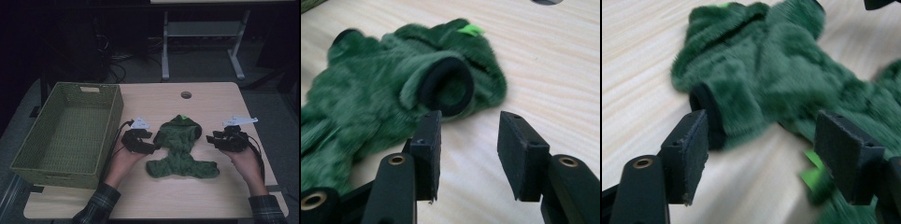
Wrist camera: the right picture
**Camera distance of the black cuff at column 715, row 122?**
14.0 cm

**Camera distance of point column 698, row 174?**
8.3 cm

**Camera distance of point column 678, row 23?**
24.0 cm

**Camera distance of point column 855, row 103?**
17.1 cm

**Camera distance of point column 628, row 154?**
14.8 cm

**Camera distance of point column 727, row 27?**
19.5 cm

